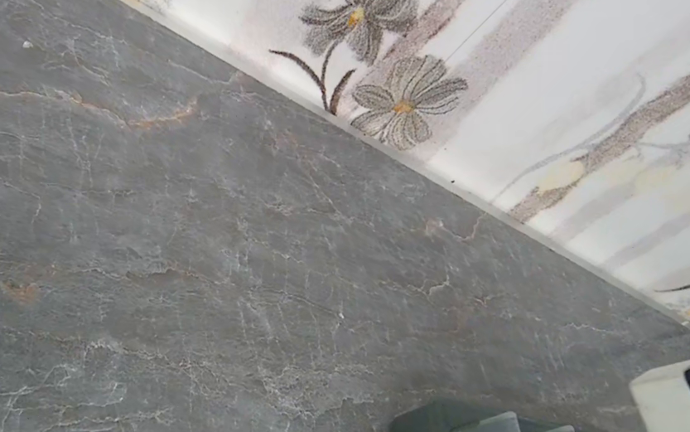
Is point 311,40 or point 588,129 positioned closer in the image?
point 311,40

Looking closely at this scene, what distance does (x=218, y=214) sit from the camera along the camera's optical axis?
40.1 cm

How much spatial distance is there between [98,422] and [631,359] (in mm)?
605

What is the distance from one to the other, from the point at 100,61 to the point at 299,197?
186 mm

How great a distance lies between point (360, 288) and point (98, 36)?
0.909 feet

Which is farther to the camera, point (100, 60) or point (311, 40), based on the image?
point (311, 40)

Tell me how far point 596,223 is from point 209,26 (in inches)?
19.68

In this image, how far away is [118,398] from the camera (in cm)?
28.5

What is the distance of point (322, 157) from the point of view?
516 mm

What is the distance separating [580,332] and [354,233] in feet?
0.978

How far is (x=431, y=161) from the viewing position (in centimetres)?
65.6

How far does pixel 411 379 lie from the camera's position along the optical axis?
45.4cm

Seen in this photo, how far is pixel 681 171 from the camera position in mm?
707

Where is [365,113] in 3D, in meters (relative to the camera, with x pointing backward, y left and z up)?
(-0.604, -0.014, 0.095)

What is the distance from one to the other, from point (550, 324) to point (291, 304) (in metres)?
0.323

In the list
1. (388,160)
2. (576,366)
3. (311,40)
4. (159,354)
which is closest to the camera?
(159,354)

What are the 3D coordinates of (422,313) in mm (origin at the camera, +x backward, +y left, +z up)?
(-503, -59, -79)

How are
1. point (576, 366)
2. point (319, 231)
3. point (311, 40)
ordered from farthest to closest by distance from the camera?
point (576, 366) > point (311, 40) > point (319, 231)

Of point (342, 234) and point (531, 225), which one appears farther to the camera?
point (531, 225)

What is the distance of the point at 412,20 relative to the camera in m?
0.541

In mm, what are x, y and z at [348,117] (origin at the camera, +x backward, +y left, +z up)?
(-605, 3, 93)

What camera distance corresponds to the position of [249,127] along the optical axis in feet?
1.543

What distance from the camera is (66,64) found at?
372mm
